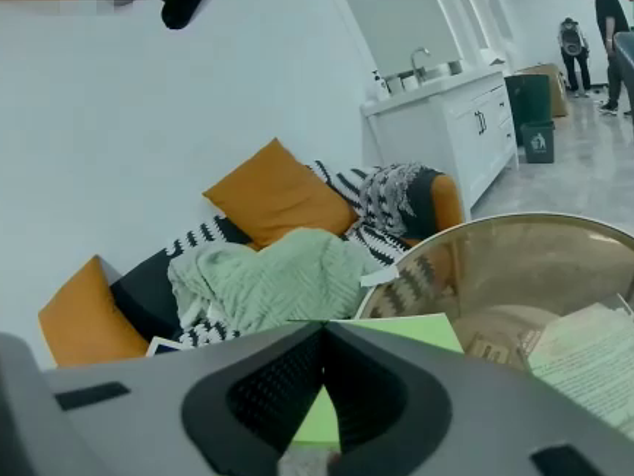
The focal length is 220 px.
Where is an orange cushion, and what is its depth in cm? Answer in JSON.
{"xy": [269, 196], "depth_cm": 82.4}
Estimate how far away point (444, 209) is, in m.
0.58
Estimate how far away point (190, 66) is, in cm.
75.5
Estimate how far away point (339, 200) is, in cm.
89.6
